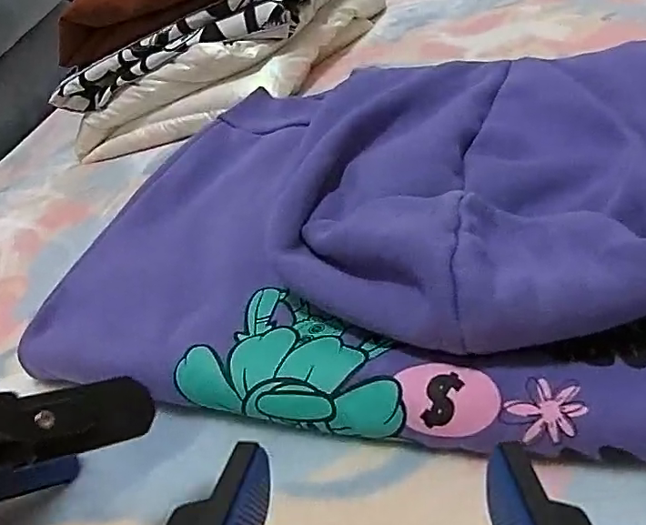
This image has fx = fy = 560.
Say the depth of the purple hoodie at (x=559, y=267). [cm]
Roughly 17.5 cm.

Say the depth of point (x=585, y=301). [cm]
Roughly 16.3 cm.

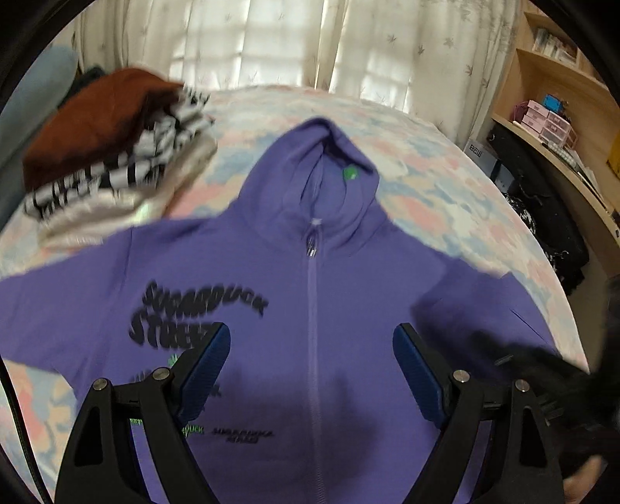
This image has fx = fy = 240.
Say the depth of the pastel blanket at (x=446, y=186). [cm]
Roughly 48.4 cm.

Say the depth of the purple zip hoodie at (x=310, y=271). [cm]
Roughly 26.6 cm.

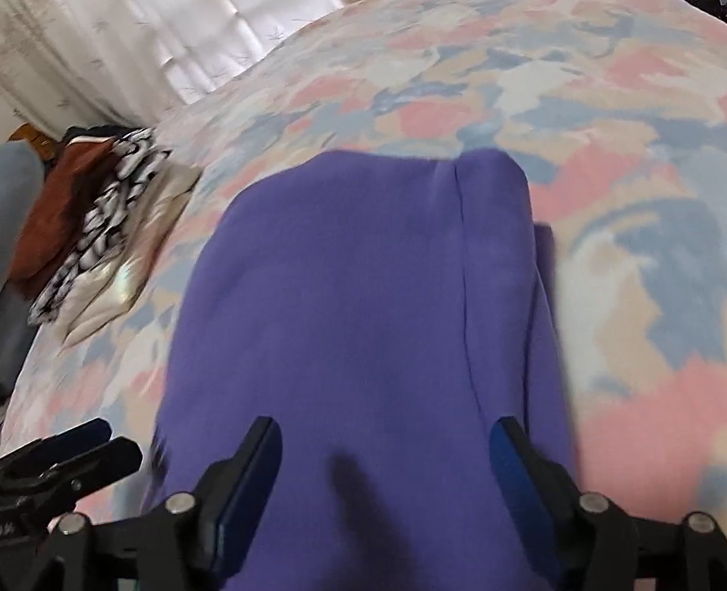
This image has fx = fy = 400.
Say the depth of the bed at (x=711, y=164). [cm]
Roughly 19.1 cm.

Say the depth of point (x=463, y=553). [cm]
Roughly 11.2 cm.

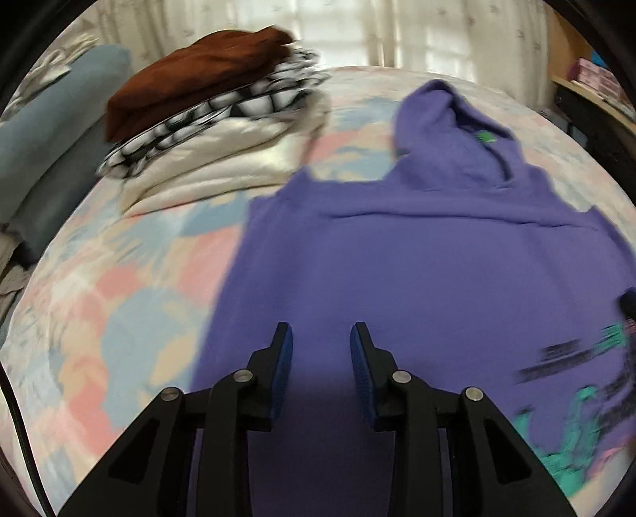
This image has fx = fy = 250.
Say the depth of point (x=311, y=473). [cm]
Roughly 8.2 cm.

Say the depth of the bedspread at (x=119, y=302). [cm]
Roughly 16.6 cm.

